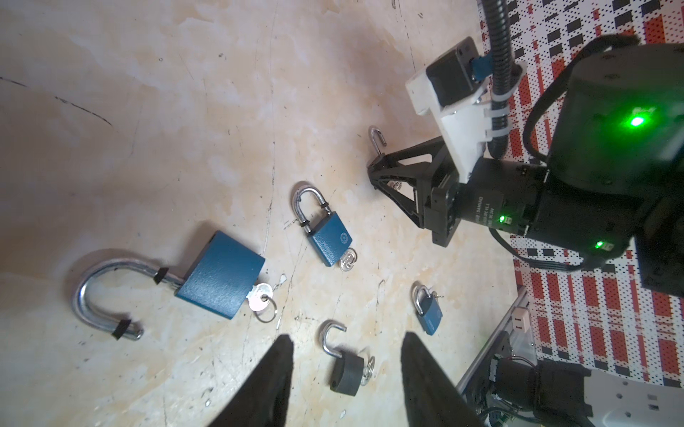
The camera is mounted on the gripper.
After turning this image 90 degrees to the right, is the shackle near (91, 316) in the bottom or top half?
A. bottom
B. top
B
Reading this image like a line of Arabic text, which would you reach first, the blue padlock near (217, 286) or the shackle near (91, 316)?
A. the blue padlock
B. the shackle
A
